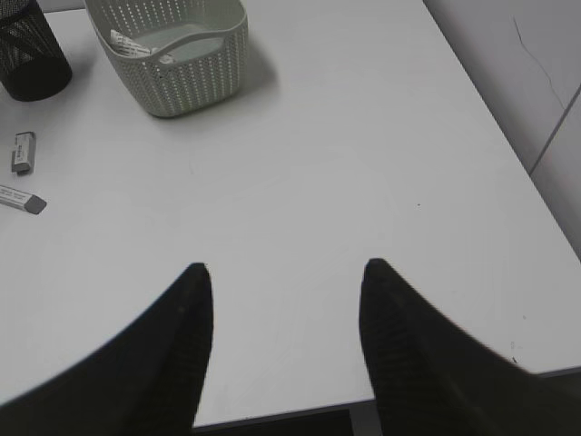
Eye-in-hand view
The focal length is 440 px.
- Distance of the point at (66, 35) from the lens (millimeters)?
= 605
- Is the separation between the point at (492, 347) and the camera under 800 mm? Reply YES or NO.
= YES.
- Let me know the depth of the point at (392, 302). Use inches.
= 3.7
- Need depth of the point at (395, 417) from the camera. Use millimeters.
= 93
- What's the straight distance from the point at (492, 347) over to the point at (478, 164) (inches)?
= 7.1
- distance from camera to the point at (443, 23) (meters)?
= 0.591
